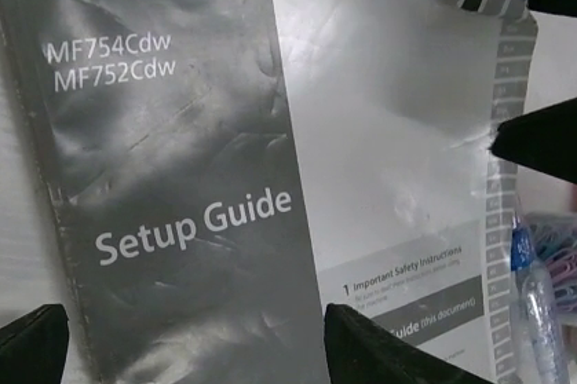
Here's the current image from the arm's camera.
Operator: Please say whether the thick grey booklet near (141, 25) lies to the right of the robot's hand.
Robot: Nope.
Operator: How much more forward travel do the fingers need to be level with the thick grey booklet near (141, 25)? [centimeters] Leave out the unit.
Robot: 7.5
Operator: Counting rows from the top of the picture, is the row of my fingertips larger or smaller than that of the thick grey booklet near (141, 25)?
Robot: Larger.
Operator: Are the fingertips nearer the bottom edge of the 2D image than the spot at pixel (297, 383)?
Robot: Nope.
